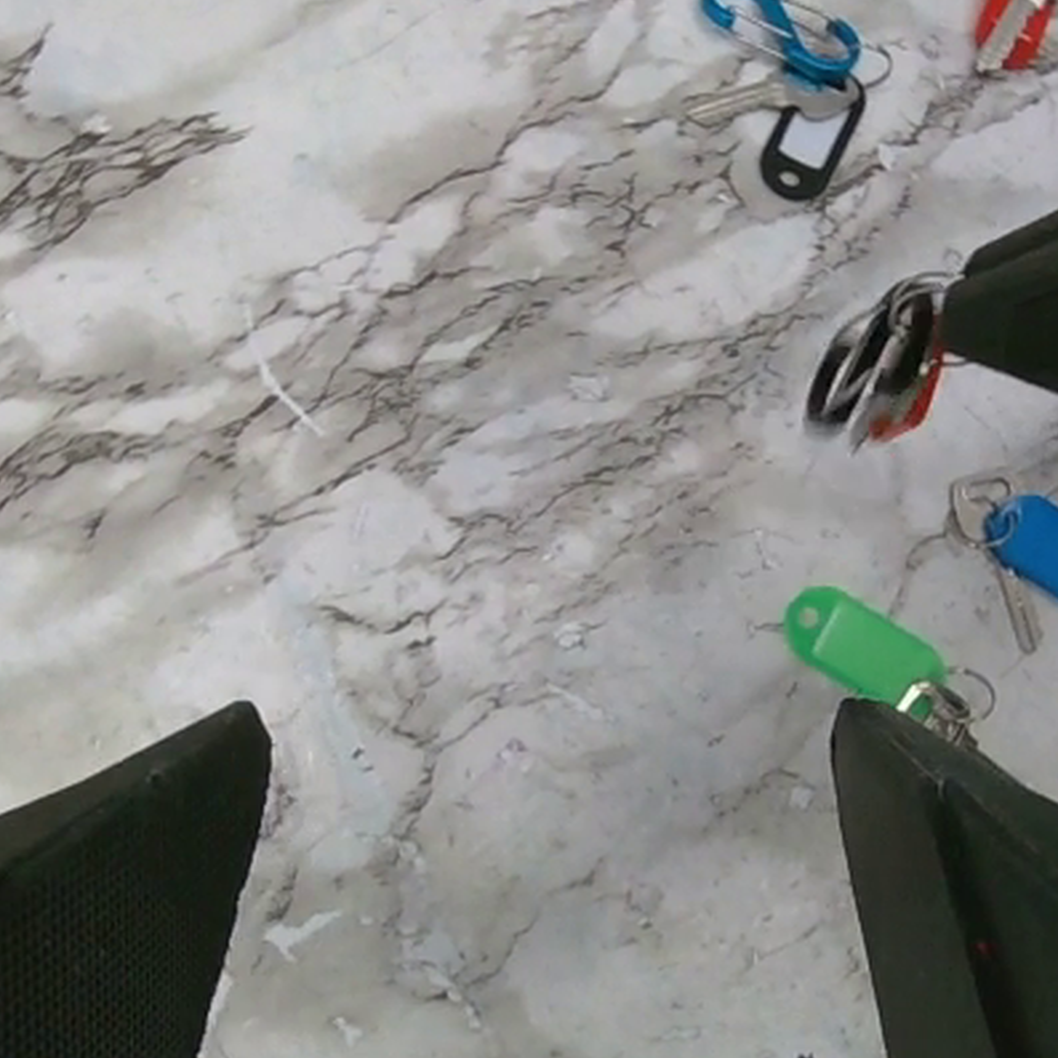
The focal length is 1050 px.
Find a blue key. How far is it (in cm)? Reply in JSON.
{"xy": [1046, 542], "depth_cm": 29.4}
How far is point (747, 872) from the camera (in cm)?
26.8
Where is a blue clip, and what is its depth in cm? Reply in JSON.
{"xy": [779, 9], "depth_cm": 31.2}
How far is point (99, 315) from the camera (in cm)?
26.6
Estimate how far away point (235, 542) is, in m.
0.26
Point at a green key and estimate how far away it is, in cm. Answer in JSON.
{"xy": [838, 635], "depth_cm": 28.2}
